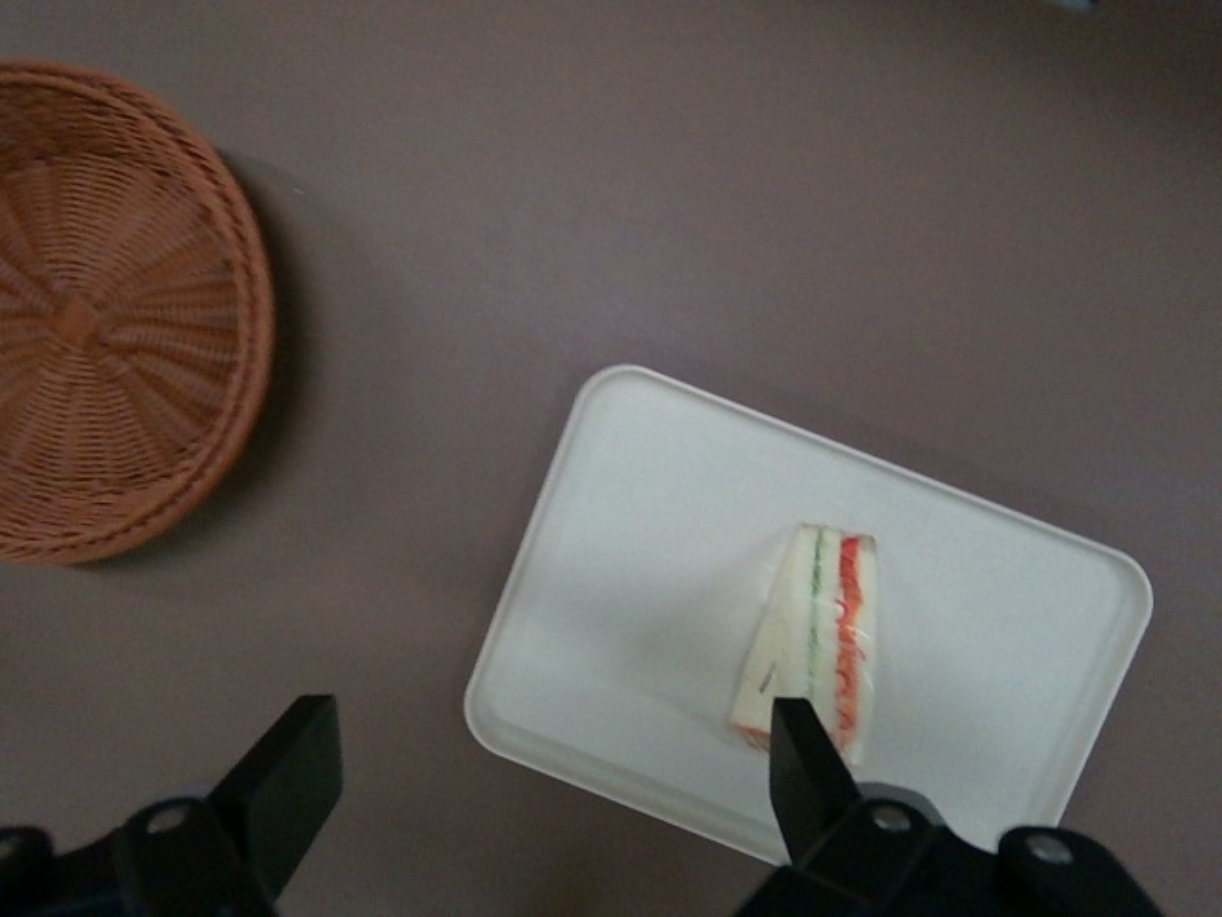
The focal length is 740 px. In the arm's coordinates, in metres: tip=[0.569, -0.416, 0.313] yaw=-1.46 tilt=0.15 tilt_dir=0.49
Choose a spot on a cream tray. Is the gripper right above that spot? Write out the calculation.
Cream tray: pixel (632, 516)
Where the gripper would land: (622, 537)
Offset right in the image ≈ 0.007 m
Offset up in the image ≈ 0.013 m
Image right, in the arm's axes = (cos(yaw), sin(yaw)) = (cos(-1.46), sin(-1.46)) = (0.111, -0.994)
Image up, in the arm's axes = (-sin(yaw), cos(yaw)) = (0.994, 0.111)
Move = offset right × image right + offset up × image up = 0.007 × (0.111, -0.994) + 0.013 × (0.994, 0.111) = (0.014, -0.006) m
New position = tip + move = (0.569, -0.416) + (0.014, -0.006) = (0.583, -0.422) m
Distance to move = √(0.014² + (-0.006)²) = 0.015 m
Lined up (within 0.02 m)? 0.015 < 0.02, so yes
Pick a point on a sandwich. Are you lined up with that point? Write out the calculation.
Sandwich: pixel (825, 640)
Where the gripper would land: (622, 537)
Offset right in the image ≈ 0.126 m
Offset up in the image ≈ -0.066 m
Image right, in the arm's axes = (cos(yaw), sin(yaw)) = (cos(-1.46), sin(-1.46)) = (0.111, -0.994)
Image up, in the arm's axes = (-sin(yaw), cos(yaw)) = (0.994, 0.111)
Move = offset right × image right + offset up × image up = 0.126 × (0.111, -0.994) + (-0.066) × (0.994, 0.111) = (-0.052, -0.133) m
New position = tip + move = (0.569, -0.416) + (-0.052, -0.133) = (0.517, -0.549) m
Distance to move = √((-0.052)² + (-0.133)²) = 0.143 m
Lined up (within 0.02 m)? 0.143 ≥ 0.02, so no
